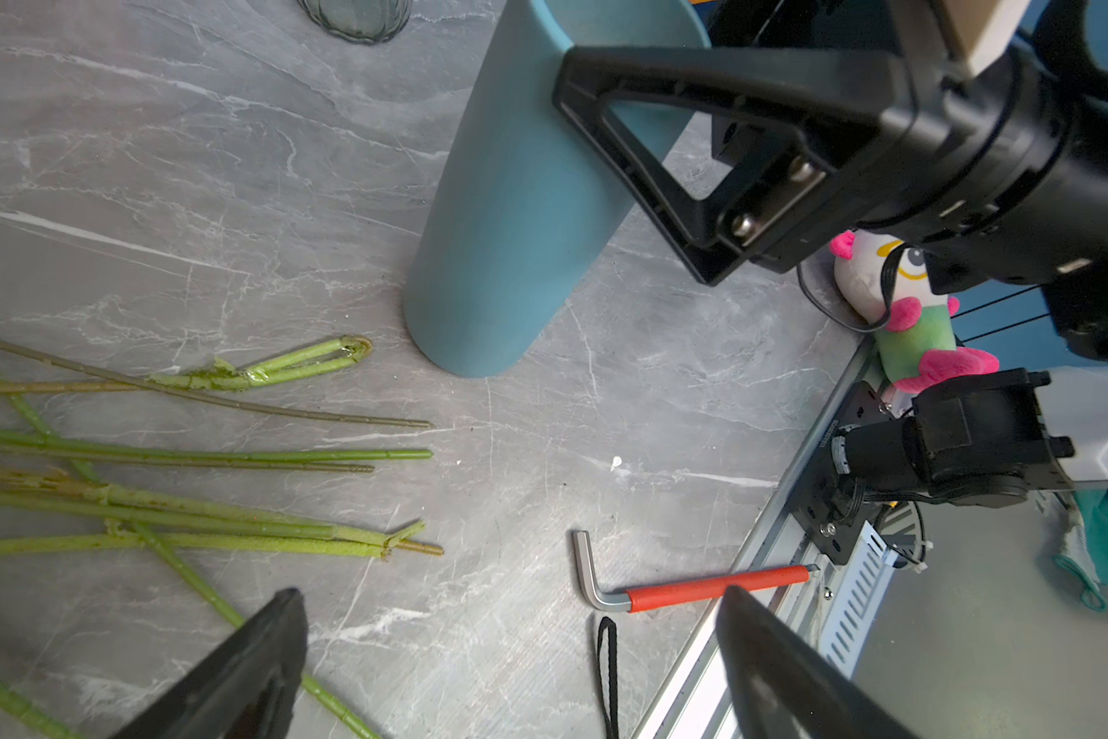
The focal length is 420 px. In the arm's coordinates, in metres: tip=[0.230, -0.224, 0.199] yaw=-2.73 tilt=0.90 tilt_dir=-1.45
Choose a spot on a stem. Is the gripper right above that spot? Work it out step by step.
Stem: at (305, 415)
Where the gripper would land: (402, 576)
Offset right in the picture ≈ -0.068 m
Offset up in the picture ≈ 0.087 m
Picture right, in the arm's axes = (cos(yaw), sin(yaw)) = (cos(-2.73), sin(-2.73)) = (-0.916, -0.400)
Picture up, in the arm's axes = (-sin(yaw), cos(yaw)) = (0.400, -0.916)
Move = offset right × picture right + offset up × picture up = -0.068 × (-0.916, -0.400) + 0.087 × (0.400, -0.916) = (0.097, -0.052) m
Goal = tip + move = (0.230, -0.224) + (0.097, -0.052) = (0.327, -0.276) m
Distance to move = √(0.097² + (-0.052)²) = 0.110 m
Lined up (within 0.02 m)? 0.110 ≥ 0.02, so no
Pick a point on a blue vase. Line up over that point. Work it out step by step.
Blue vase: at (531, 205)
Where the gripper would land: (402, 576)
Offset right in the picture ≈ 0.020 m
Offset up in the picture ≈ 0.135 m
Picture right, in the arm's axes = (cos(yaw), sin(yaw)) = (cos(-2.73), sin(-2.73)) = (-0.916, -0.400)
Picture up, in the arm's axes = (-sin(yaw), cos(yaw)) = (0.400, -0.916)
Move = offset right × picture right + offset up × picture up = 0.020 × (-0.916, -0.400) + 0.135 × (0.400, -0.916) = (0.036, -0.132) m
Goal = tip + move = (0.230, -0.224) + (0.036, -0.132) = (0.266, -0.356) m
Distance to move = √(0.036² + (-0.132)²) = 0.137 m
Lined up before moving (within 0.02 m)? 0.137 ≥ 0.02, so no
